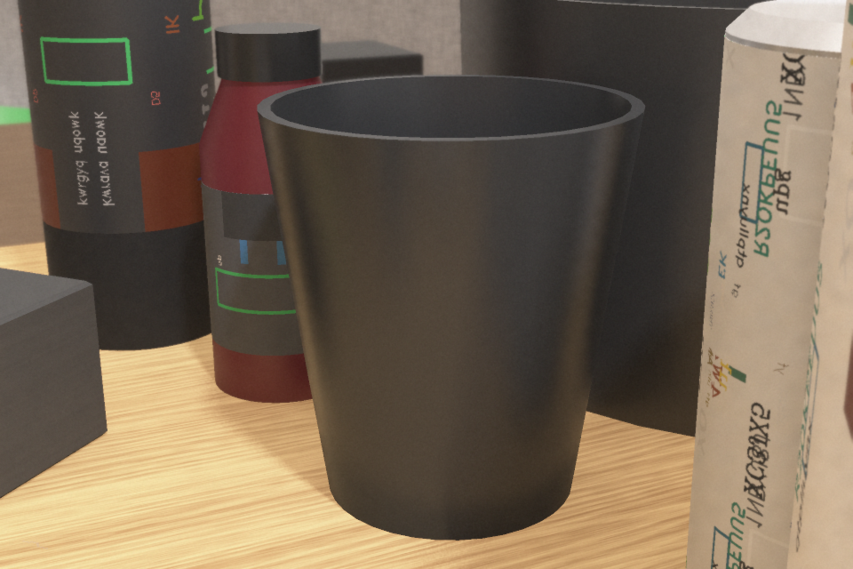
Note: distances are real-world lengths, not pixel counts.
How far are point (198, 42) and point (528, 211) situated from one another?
17.5cm

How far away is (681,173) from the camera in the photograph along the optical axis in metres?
0.300

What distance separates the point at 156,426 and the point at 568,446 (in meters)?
0.122

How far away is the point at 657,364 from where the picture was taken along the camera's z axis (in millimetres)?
320

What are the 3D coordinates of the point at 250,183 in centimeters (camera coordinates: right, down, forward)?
(-4.9, -2.8, 32.4)

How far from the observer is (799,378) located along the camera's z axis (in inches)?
7.89

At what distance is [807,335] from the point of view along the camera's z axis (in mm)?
197

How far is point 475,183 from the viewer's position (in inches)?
9.14

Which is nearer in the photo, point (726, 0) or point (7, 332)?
point (7, 332)

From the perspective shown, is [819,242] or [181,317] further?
[181,317]

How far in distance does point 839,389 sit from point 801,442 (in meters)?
0.043

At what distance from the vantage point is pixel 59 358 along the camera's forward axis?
303 millimetres

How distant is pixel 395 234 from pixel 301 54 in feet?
0.340

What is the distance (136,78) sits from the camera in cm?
35.9

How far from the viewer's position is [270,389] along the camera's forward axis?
343mm

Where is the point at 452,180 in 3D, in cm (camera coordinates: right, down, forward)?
(0.5, -2.1, 23.2)

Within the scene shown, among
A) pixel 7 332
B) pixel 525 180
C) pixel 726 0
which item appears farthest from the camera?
pixel 726 0
